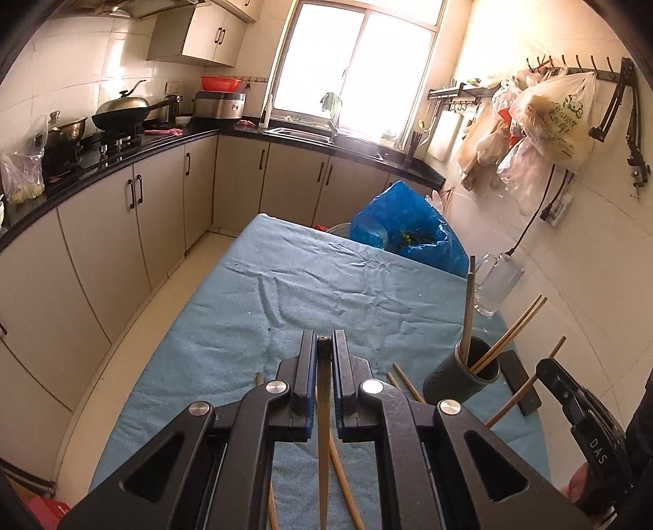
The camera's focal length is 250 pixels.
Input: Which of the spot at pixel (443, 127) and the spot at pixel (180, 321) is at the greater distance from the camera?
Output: The spot at pixel (443, 127).
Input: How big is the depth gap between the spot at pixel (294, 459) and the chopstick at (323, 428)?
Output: 99 mm.
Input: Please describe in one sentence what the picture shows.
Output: The picture shows a kitchen with pale cabinets and dark countertops, in which a black gripper holds a thin wooden stick above a table covered with a blue cloth, near a dark cup containing similar sticks.
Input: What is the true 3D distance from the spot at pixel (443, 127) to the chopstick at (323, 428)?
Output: 1840 mm.
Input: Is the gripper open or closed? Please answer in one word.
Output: Closed
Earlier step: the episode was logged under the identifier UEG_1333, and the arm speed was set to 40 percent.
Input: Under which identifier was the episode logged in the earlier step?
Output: The episode was logged under the identifier UEG_1333.
